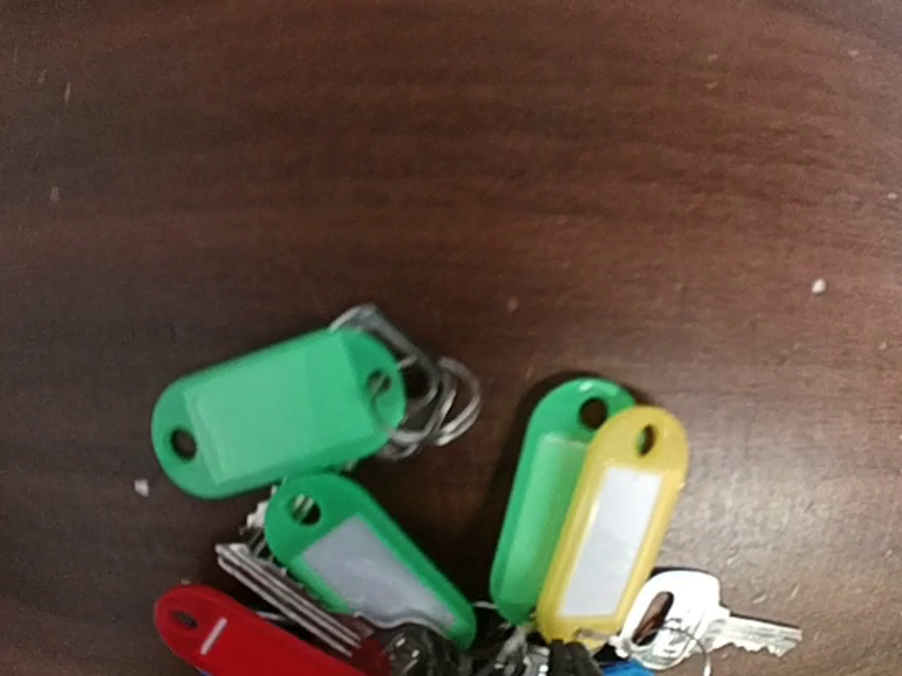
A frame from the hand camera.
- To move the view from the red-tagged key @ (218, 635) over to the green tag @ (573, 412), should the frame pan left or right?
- Right
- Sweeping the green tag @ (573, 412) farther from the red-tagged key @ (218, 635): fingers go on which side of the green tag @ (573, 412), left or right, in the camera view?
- Left
